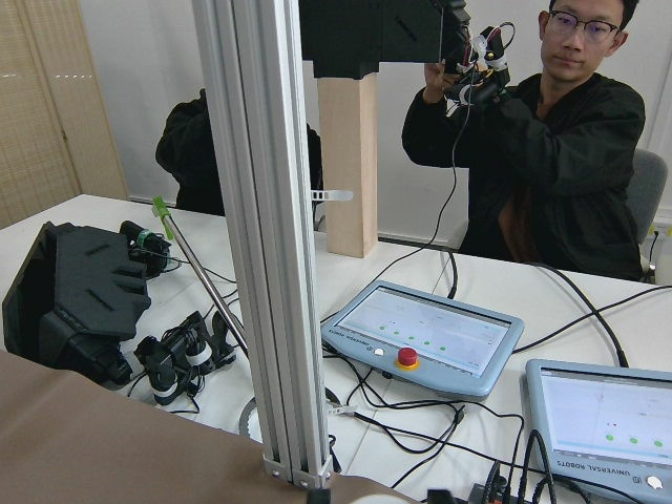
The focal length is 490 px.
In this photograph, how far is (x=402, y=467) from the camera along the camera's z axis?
0.632 metres

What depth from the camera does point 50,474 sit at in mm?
525

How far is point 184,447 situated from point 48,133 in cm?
195.5

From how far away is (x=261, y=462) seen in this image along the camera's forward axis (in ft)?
1.715

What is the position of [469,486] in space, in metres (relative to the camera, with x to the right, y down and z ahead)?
(0.165, 0.294, 0.604)

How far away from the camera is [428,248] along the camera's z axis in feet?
3.943

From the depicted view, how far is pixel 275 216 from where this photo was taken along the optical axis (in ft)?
1.181

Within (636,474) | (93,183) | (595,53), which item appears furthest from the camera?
(93,183)

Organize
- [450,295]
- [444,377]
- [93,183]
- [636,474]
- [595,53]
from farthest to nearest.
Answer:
[93,183] → [595,53] → [450,295] → [444,377] → [636,474]

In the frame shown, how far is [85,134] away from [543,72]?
196.5 cm

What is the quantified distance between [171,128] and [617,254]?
1284 mm

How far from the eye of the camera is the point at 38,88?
1.967 meters

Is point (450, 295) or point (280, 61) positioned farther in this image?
point (450, 295)

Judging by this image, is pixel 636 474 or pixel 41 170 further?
pixel 41 170

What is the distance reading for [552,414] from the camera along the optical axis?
66.6cm

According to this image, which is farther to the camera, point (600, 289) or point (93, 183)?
point (93, 183)

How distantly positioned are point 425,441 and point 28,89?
6.767ft

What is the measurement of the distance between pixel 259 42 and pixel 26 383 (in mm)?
594

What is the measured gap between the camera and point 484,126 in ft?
4.130

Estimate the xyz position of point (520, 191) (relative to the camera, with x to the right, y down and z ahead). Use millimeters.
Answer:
(483, -155, 1280)

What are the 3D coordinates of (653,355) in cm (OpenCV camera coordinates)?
(51.5, 17.1, 78.7)

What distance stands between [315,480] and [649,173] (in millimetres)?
1267

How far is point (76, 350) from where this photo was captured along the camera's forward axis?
28.68 inches
